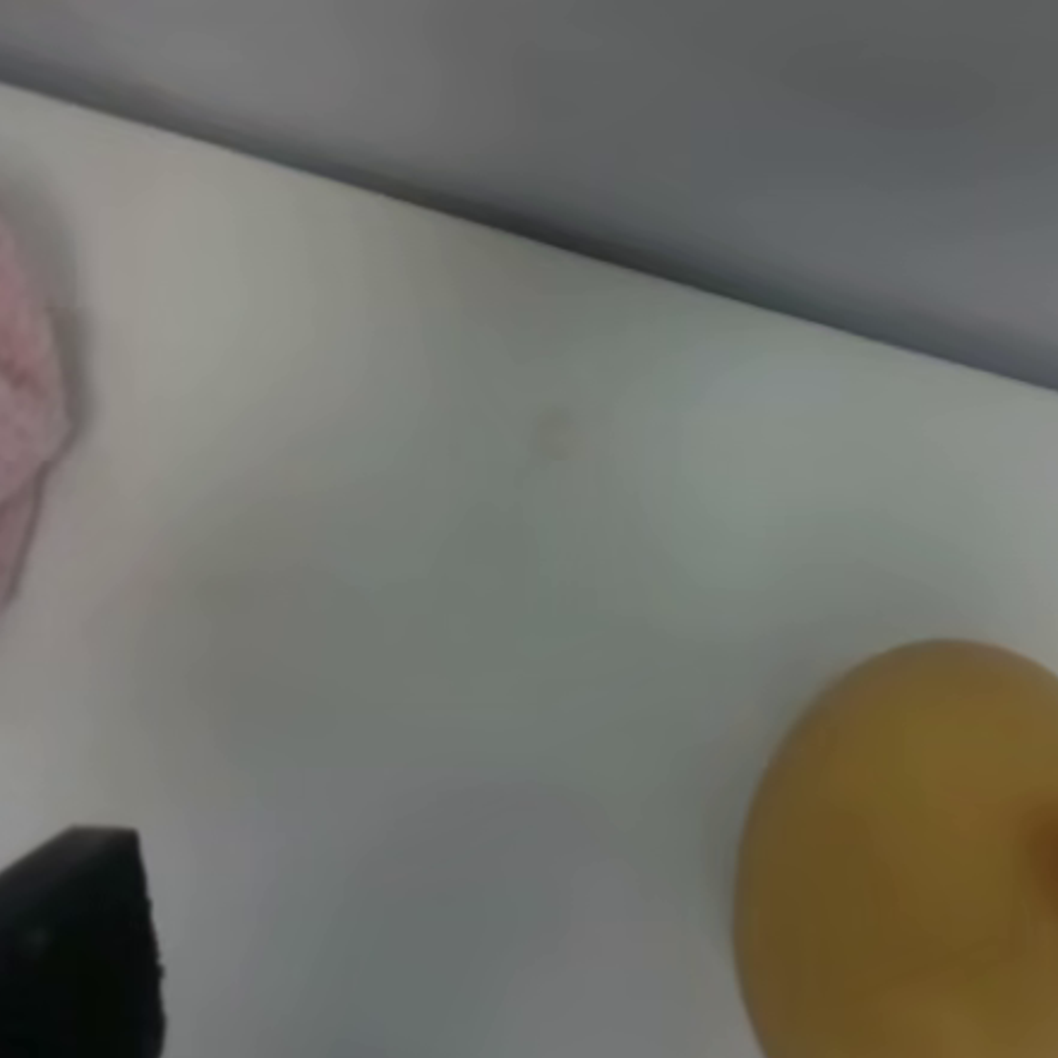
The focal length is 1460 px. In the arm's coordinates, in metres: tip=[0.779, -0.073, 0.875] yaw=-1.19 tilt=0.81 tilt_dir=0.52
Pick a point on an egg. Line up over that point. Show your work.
Egg: at (965, 917)
Where the gripper would land: (778, 1029)
Error right in the image: about 0.022 m
Error up in the image: about 0.010 m
Image right, in the arm's axes = (cos(yaw), sin(yaw)) = (cos(-1.19), sin(-1.19)) = (0.372, -0.928)
Image up, in the arm's axes = (-sin(yaw), cos(yaw)) = (0.928, 0.372)
Move = error right * image right + error up * image up = 0.022 * (0.372, -0.928) + 0.010 * (0.928, 0.372) = (0.017, -0.017) m
Goal = tip + move = (0.779, -0.073) + (0.017, -0.017) = (0.796, -0.090) m
Length of the move = sqrt(0.017^2 + (-0.017)^2) = 0.024 m
Lined up before the move (within 0.02 m)? 0.024 >= 0.02, so no
